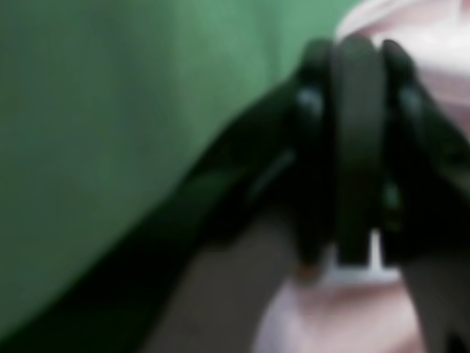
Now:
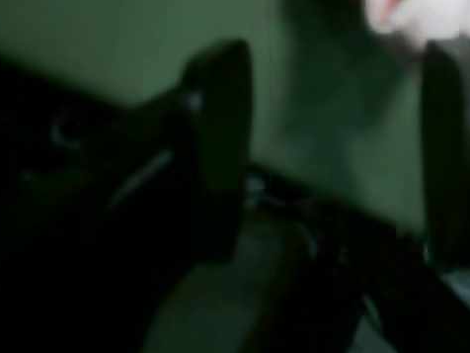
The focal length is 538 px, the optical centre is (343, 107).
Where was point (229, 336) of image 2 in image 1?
out of view
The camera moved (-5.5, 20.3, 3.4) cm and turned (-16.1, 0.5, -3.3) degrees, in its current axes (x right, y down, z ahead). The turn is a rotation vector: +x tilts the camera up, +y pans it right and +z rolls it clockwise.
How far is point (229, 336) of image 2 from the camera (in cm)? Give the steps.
Same point in image 1: out of view, so can't triangulate
Depth ≈ 91.2 cm
